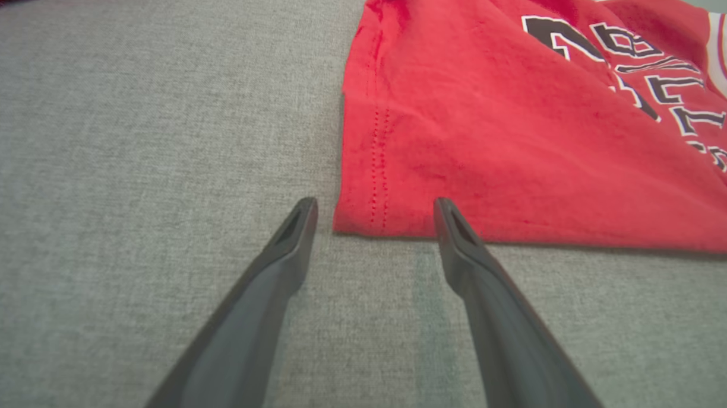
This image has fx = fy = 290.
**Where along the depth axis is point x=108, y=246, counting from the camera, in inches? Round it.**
4

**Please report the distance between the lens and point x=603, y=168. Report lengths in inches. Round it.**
6

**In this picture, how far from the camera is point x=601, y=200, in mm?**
128

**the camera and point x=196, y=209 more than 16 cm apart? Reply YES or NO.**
NO

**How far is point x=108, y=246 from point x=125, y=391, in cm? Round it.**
4

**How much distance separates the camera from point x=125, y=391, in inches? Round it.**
3

